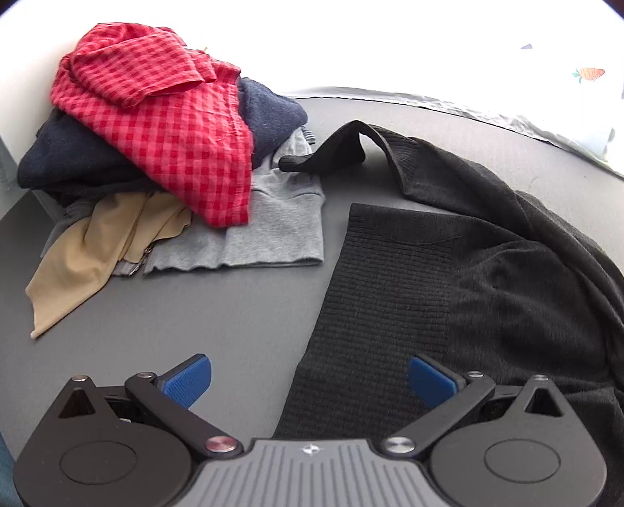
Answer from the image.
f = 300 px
Range to the surface at (102, 350) (cm)?
About 21.3 centimeters
Say the depth of the black knit sweater at (452, 282). Give it in cm.
About 20.8 centimeters
Identify whichever of the tan cloth at (88, 250) and the navy garment at (80, 161) lies farther from the camera.
The tan cloth
Where along the depth axis is the red checked shirt at (165, 117), counting from the camera (cm)?
About 24.5 centimeters
Is the surface at (254, 106) at less than 20 centimeters from the camera?
No
